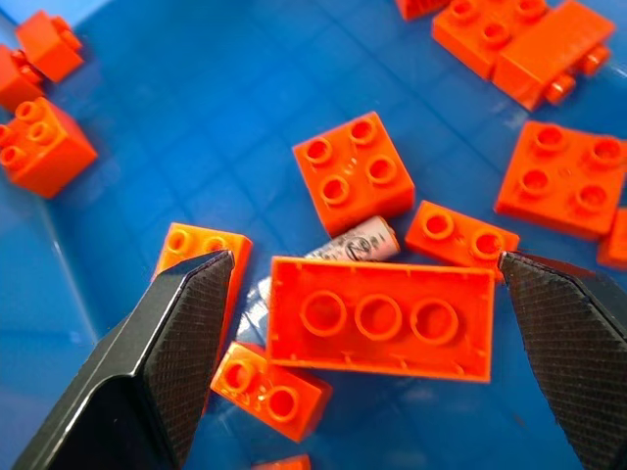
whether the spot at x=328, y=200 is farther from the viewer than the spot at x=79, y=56 No
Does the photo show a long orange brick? Yes
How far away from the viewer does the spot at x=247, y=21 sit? Around 19.0 cm
